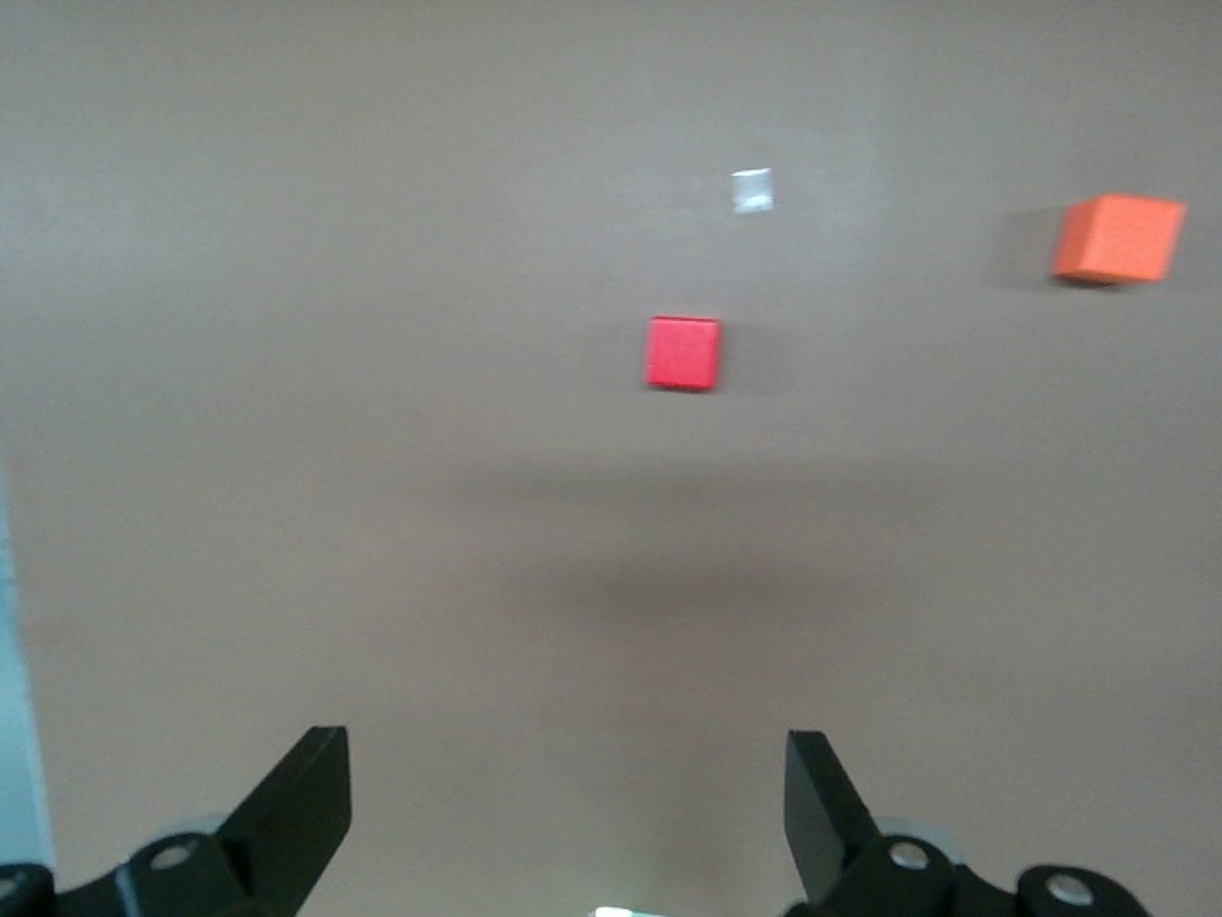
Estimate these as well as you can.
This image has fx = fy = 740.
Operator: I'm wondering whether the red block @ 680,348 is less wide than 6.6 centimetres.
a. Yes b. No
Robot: a
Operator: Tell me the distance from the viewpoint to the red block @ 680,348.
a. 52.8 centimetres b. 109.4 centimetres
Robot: a
